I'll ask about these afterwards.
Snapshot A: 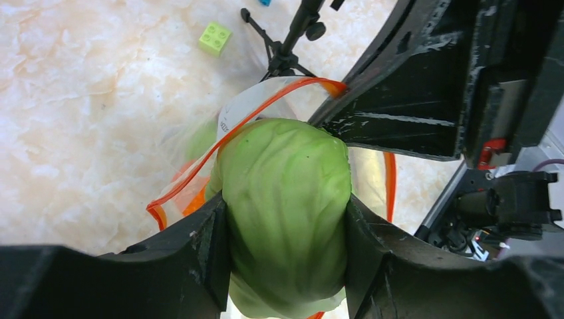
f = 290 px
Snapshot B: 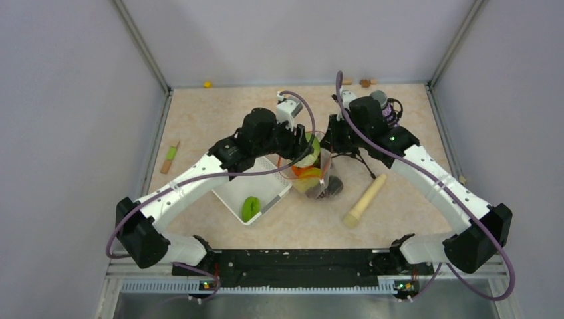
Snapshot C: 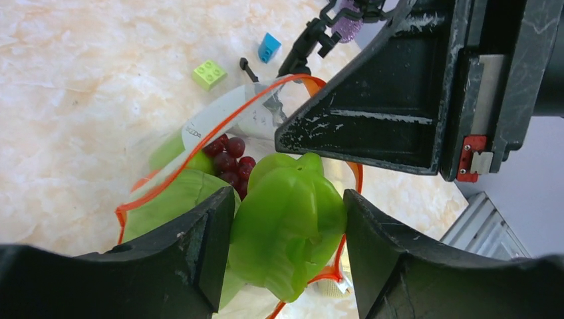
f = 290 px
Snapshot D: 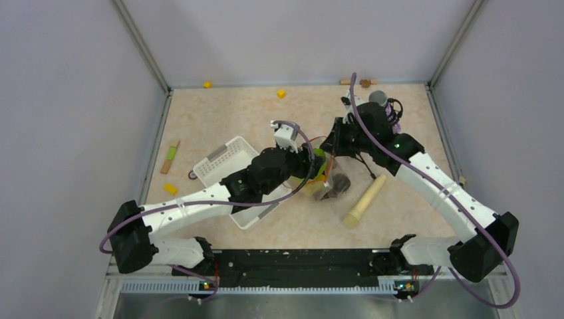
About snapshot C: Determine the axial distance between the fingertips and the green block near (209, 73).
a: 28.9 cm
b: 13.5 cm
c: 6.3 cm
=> a
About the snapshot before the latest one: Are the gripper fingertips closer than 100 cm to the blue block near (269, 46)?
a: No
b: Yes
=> b
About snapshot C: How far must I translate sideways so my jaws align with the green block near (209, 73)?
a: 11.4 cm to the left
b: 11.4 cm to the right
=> a
